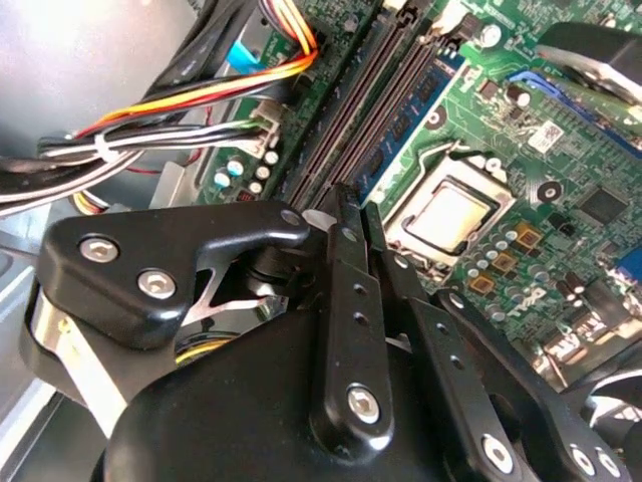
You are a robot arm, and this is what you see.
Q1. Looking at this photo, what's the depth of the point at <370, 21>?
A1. Depth: 158 millimeters.

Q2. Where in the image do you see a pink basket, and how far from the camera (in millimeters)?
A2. I can't see the pink basket here.

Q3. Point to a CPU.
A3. <451, 215>

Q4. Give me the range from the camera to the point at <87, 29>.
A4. The camera is 183 millimeters from the point at <87, 29>.

